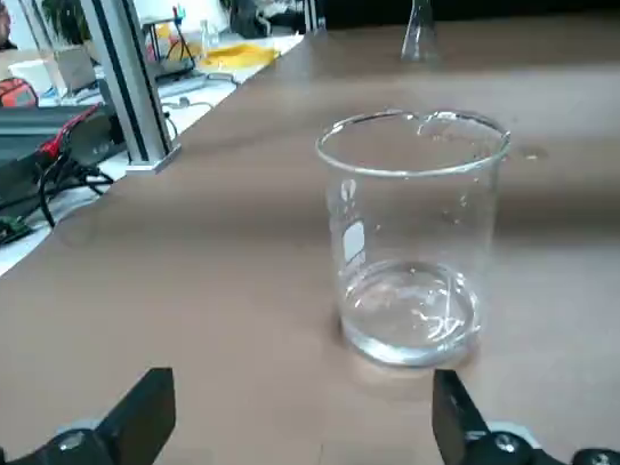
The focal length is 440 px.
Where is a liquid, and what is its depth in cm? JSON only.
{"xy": [410, 311], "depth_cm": 25.1}
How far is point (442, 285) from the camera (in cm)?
24.5
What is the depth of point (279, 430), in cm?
22.2
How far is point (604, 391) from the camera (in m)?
0.223
